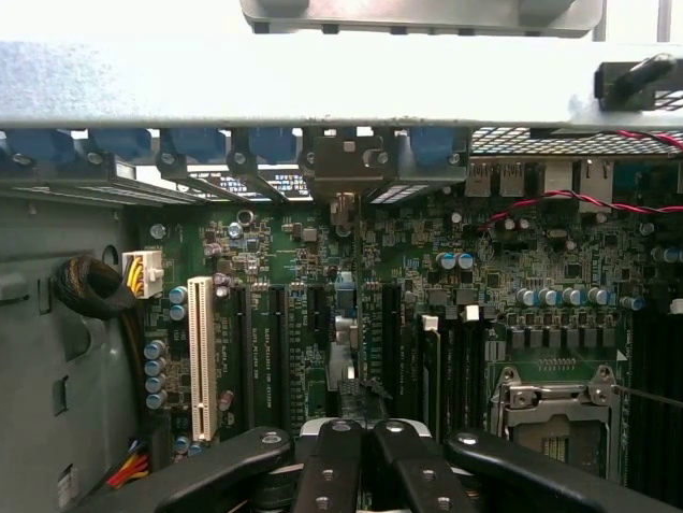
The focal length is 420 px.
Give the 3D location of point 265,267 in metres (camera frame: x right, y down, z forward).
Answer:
(-0.041, 0.006, 0.230)

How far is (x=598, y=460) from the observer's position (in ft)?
0.790

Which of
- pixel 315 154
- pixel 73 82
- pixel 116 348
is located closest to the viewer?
pixel 73 82

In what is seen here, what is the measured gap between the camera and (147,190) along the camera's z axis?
15.6cm

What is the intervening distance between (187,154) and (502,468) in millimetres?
106

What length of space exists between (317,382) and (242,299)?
6.2 cm

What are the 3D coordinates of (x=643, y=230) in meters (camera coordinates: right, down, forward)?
(0.170, -0.015, 0.236)

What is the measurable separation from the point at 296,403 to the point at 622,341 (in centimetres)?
18.8

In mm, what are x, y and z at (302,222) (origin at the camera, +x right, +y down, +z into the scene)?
(-21, -19, 230)

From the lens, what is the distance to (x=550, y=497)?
7.8 cm

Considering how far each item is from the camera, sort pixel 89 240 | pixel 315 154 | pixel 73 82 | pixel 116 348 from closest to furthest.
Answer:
pixel 73 82
pixel 315 154
pixel 89 240
pixel 116 348

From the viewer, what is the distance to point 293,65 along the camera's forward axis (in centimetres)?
7.9

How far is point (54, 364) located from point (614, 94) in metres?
0.204

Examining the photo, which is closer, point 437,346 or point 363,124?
point 363,124

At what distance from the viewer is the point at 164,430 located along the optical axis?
0.731ft

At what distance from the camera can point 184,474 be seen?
0.081 meters

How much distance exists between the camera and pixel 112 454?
20.8cm

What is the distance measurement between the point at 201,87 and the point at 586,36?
26.2 cm

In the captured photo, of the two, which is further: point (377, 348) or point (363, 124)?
point (377, 348)

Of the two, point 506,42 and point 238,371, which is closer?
point 506,42

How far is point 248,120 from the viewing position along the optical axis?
0.265 feet

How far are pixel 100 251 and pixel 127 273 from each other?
17 millimetres

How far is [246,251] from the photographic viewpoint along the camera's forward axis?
0.754 feet
